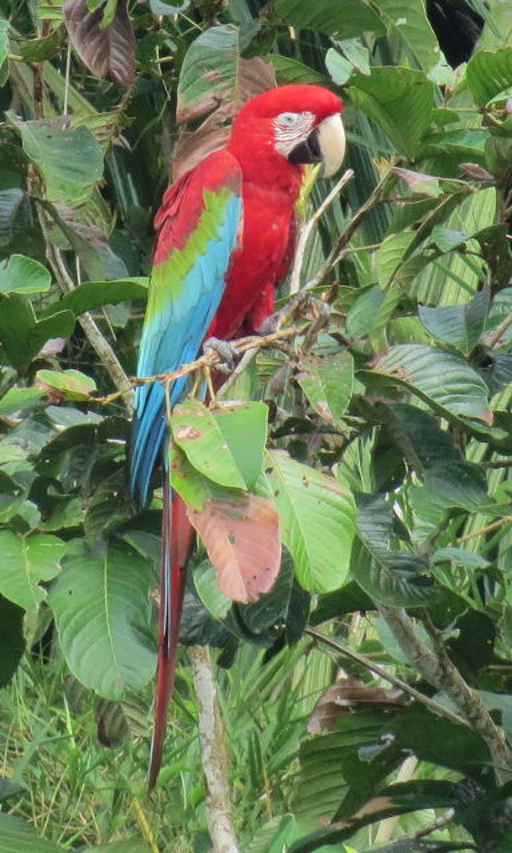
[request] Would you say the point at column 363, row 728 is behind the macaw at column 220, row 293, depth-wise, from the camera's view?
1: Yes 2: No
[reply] 2: No
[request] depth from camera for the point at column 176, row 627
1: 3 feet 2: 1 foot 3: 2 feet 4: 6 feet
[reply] 4: 6 feet
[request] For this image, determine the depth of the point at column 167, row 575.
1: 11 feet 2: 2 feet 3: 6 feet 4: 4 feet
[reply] 3: 6 feet
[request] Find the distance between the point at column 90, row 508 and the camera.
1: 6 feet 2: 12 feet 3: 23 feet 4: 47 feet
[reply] 1: 6 feet
